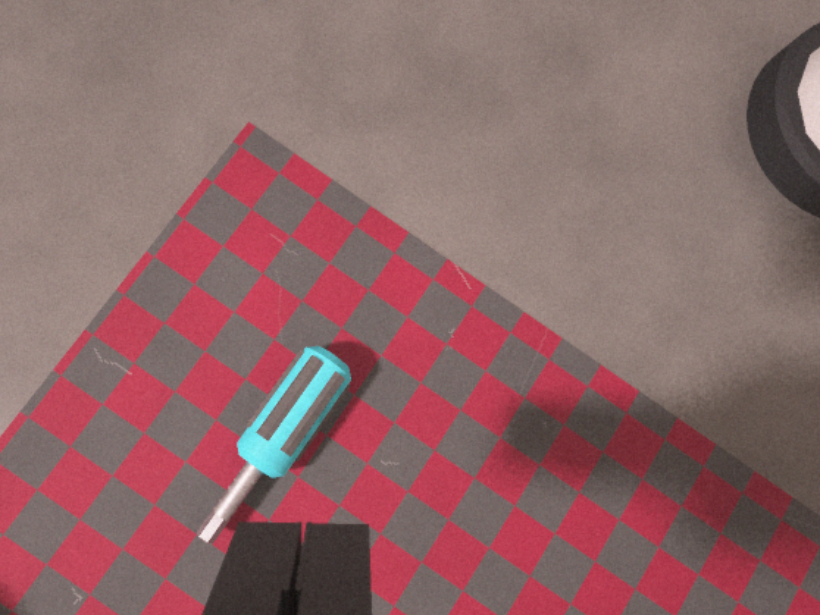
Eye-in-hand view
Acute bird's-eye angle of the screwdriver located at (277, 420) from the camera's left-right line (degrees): 56 deg
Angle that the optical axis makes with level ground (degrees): 74 deg
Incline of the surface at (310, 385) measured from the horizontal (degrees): 8 deg
